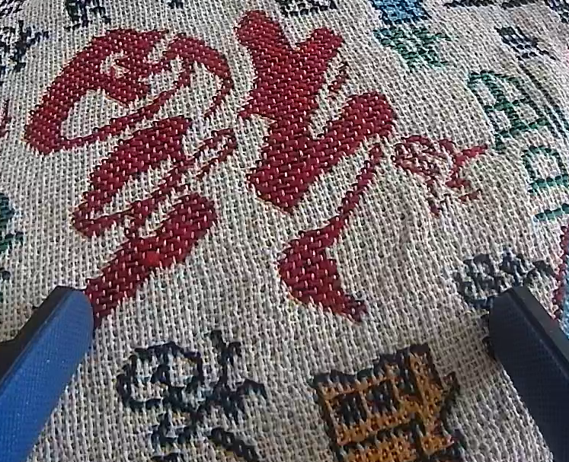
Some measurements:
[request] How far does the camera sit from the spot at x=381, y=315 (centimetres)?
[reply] About 11.4 cm.
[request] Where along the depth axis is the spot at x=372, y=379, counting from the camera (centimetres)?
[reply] About 10.7 cm.
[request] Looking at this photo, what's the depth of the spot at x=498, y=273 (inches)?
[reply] About 4.6 in.
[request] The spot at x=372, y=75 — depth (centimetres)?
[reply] About 15.0 cm.
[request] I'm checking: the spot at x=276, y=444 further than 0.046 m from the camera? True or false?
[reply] True.
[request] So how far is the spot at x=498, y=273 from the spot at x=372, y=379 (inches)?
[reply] About 1.8 in.
